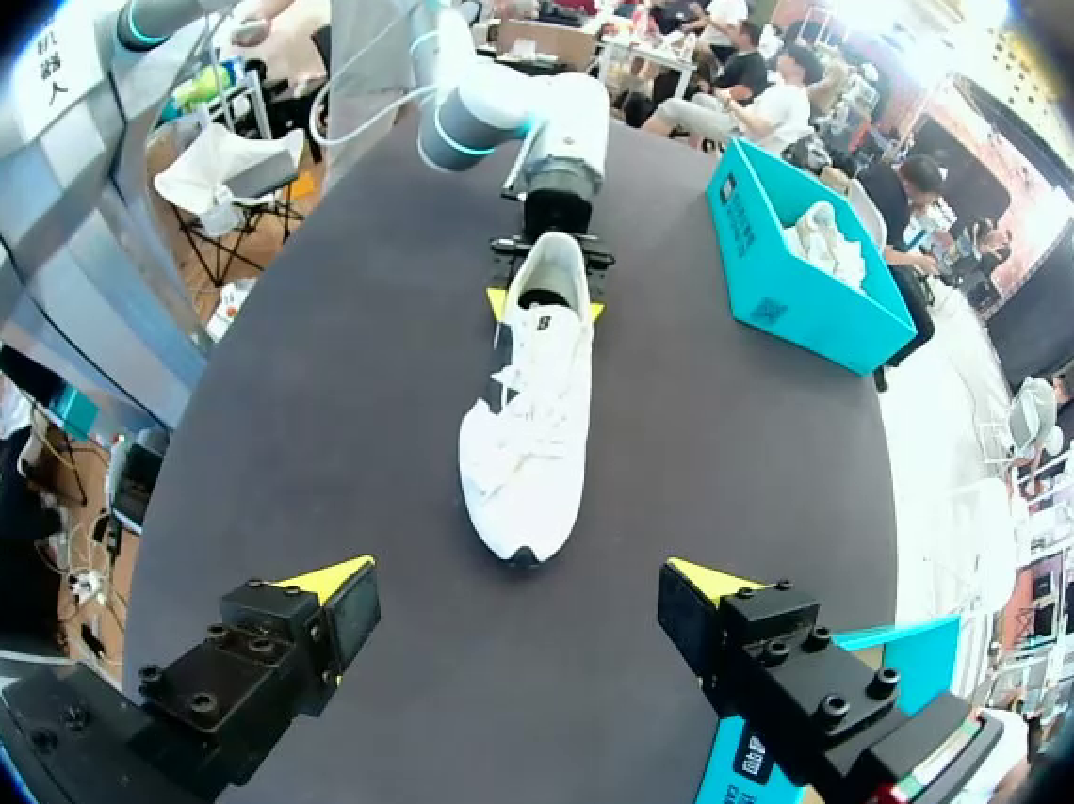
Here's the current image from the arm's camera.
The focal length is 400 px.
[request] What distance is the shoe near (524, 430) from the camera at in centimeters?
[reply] 29.8 centimetres
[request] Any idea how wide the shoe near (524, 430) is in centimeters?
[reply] 8.4 centimetres
